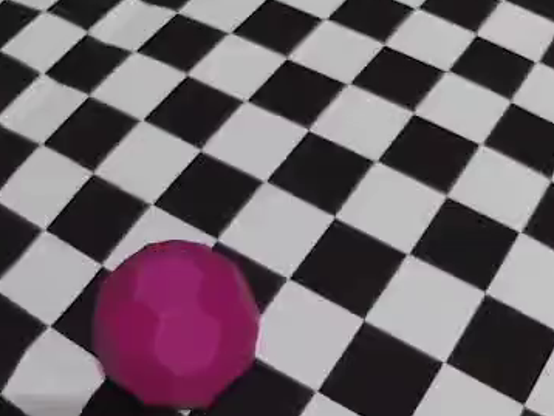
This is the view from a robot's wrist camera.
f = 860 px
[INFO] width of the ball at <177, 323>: 3 centimeters.
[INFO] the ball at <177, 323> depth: 15 centimeters.
